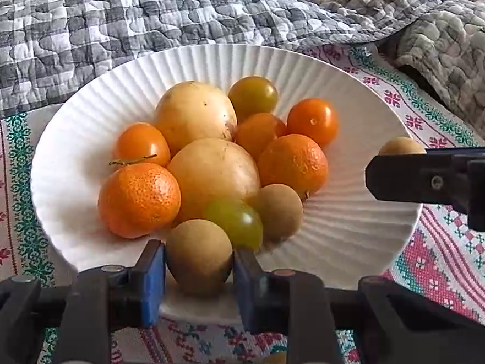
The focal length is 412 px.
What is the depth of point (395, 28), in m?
0.34
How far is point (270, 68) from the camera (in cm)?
28.4
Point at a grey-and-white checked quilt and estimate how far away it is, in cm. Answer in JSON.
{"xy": [79, 2], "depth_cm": 32.3}
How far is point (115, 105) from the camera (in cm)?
26.2
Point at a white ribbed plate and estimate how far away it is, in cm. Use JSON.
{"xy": [354, 239], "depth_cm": 18.1}
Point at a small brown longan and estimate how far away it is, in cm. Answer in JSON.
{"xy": [279, 203], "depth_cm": 18.8}
